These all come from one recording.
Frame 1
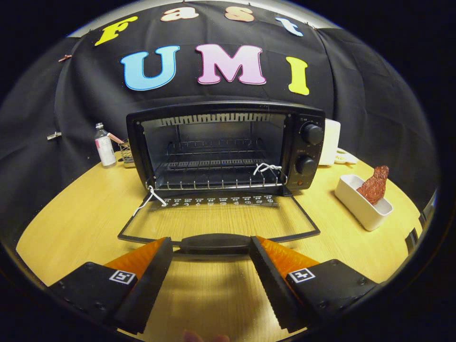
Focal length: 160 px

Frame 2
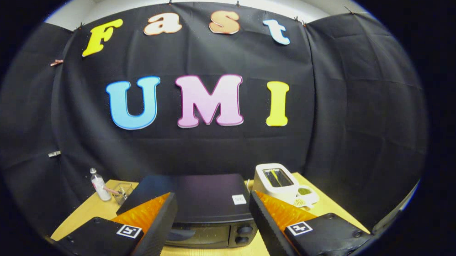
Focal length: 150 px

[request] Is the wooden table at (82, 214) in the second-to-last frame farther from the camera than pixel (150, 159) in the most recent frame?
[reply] No
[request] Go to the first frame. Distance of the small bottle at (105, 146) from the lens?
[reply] 43 cm
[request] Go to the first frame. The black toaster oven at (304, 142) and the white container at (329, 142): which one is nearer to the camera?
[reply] The black toaster oven
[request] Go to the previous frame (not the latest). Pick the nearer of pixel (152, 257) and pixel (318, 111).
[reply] Pixel (152, 257)
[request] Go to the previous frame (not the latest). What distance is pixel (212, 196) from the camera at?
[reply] 29 cm
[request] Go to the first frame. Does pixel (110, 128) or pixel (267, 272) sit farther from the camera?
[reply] Pixel (110, 128)
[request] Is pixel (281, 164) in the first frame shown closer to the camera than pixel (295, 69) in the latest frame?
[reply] Yes
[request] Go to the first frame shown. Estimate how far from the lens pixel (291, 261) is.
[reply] 9 cm
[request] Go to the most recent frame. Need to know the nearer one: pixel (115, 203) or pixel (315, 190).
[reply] Pixel (115, 203)
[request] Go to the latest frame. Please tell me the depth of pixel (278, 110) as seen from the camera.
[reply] 93 cm
